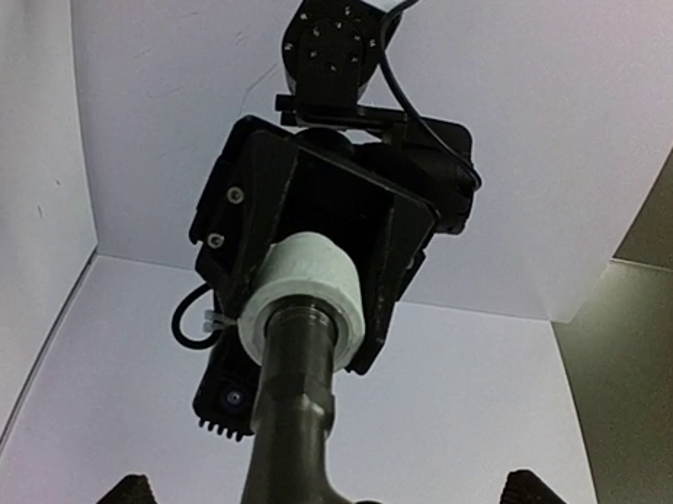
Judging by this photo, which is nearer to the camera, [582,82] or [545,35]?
[545,35]

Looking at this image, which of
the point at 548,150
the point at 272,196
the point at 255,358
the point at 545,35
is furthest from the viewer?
the point at 548,150

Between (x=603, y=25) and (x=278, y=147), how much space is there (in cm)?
64.0

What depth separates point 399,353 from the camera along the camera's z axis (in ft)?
2.834

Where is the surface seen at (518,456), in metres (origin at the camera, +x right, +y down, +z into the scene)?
(0.297, 0.334, 0.736)

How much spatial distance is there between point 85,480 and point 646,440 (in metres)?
0.979

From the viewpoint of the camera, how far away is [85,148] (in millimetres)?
751

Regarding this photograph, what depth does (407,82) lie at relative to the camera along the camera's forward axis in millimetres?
675

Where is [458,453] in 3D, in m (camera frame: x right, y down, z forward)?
(0.192, 0.317, 0.728)

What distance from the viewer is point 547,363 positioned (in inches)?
35.48

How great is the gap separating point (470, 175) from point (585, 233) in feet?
2.148

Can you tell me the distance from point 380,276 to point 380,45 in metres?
0.163

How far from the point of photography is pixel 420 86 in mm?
678

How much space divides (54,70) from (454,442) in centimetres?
81.3

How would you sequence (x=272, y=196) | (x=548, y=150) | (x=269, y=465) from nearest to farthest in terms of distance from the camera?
(x=269, y=465), (x=272, y=196), (x=548, y=150)

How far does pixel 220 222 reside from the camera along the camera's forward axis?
188mm

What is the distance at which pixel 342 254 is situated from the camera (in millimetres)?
164

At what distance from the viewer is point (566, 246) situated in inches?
33.71

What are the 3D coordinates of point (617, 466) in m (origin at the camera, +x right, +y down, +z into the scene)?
(0.507, 0.389, 0.752)

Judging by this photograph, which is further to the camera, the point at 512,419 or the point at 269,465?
the point at 512,419

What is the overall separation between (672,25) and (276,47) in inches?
23.19

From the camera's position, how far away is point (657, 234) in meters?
1.246

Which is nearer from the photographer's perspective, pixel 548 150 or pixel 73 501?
pixel 73 501
